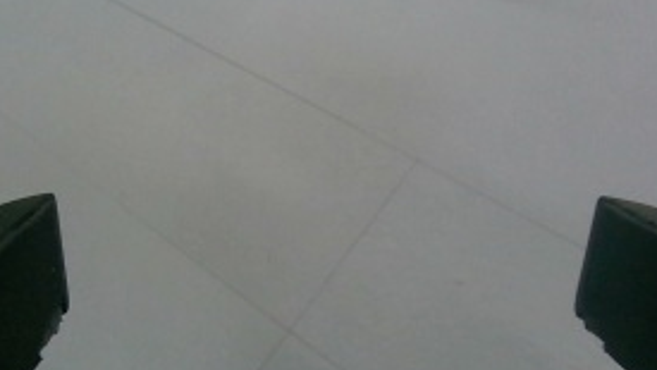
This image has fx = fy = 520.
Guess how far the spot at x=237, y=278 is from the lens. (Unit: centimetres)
20.9 centimetres.
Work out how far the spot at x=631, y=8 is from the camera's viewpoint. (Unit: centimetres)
27.5 centimetres.
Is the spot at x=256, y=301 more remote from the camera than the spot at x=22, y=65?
No.
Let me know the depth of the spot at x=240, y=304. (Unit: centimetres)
20.4 centimetres.
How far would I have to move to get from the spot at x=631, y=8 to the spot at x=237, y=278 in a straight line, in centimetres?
23.5 centimetres.
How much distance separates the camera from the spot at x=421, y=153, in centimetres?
23.6 centimetres.
